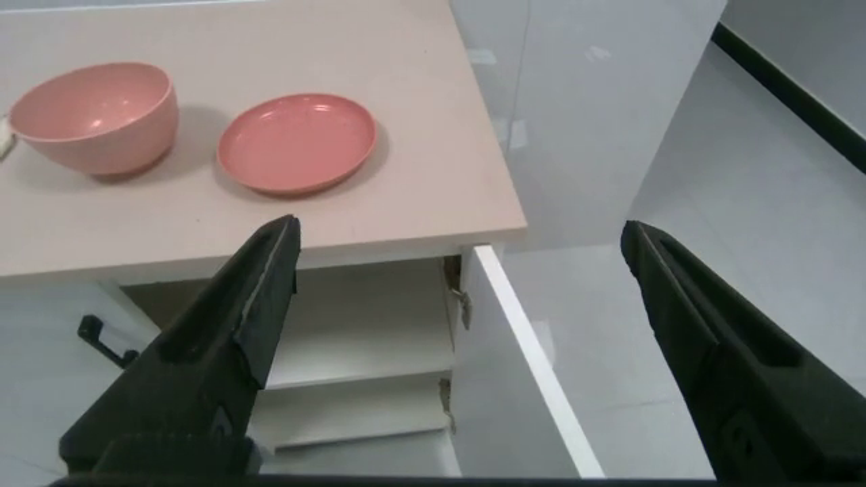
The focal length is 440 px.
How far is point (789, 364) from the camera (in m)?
0.076
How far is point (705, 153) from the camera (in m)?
1.653
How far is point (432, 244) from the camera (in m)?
0.431
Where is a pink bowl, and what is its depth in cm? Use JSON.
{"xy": [95, 117], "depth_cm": 49.0}
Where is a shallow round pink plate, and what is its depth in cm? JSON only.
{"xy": [295, 144], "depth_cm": 49.5}
